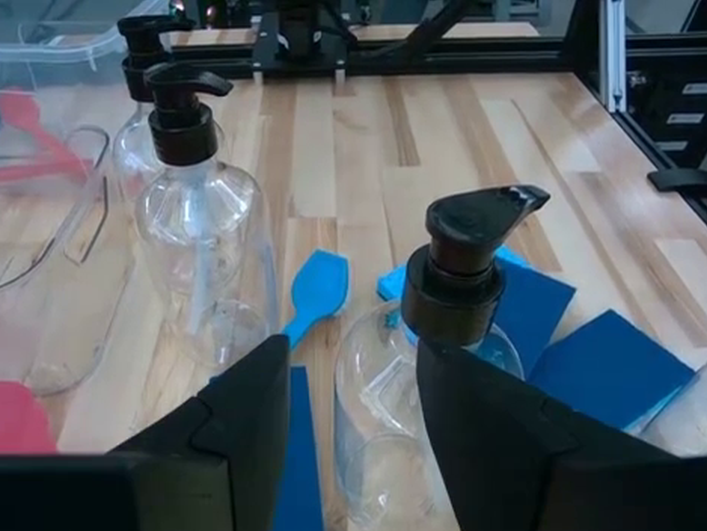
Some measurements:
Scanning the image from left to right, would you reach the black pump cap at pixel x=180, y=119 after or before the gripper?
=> Before.
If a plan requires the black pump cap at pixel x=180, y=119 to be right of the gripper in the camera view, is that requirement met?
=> No.
